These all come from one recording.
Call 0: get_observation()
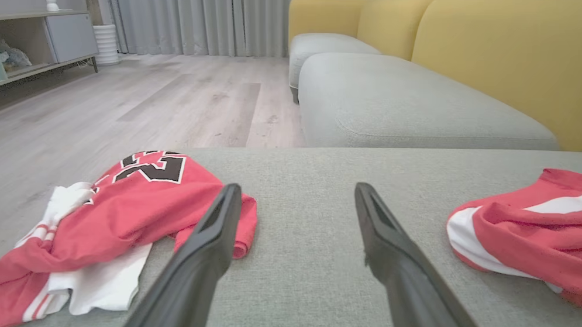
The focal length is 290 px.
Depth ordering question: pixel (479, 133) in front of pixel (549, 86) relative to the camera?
yes

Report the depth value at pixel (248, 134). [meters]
1.430 m

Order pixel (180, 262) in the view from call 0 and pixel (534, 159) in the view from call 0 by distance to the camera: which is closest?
pixel (180, 262) in the view from call 0

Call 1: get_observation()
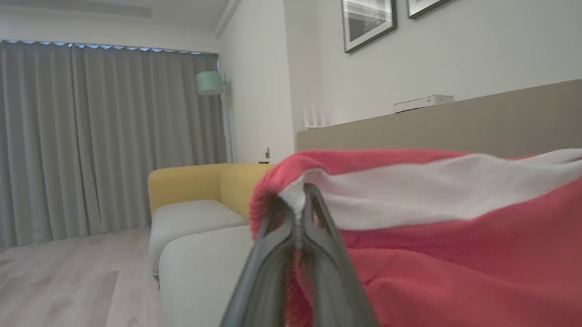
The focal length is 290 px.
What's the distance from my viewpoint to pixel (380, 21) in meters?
1.547 m

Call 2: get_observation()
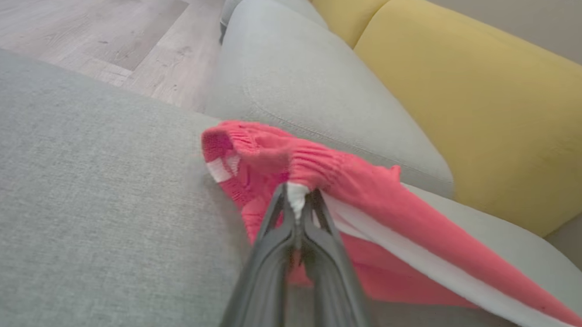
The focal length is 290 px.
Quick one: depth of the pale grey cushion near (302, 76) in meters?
0.607 m

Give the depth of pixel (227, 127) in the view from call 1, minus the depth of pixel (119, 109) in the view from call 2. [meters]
3.370 m

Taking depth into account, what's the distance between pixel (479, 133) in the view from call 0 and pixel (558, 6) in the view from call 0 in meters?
0.471 m

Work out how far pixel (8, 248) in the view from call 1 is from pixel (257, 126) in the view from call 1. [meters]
2.752 m

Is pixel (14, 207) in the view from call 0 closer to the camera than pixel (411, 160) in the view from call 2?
no

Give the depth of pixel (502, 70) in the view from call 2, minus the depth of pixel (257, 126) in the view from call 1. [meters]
-1.937 m

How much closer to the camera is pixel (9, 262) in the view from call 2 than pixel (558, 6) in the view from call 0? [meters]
0.592 m

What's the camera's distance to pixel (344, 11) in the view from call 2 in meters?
1.708 m

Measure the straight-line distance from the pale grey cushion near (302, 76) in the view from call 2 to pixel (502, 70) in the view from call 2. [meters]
0.520 m

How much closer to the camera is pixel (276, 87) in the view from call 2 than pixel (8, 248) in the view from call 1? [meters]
2.177 m

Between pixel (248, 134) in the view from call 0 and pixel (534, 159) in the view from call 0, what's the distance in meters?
1.172 m

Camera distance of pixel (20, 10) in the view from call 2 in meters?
0.977 m

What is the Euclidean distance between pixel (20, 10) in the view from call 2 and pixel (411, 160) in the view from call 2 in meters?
1.373 m

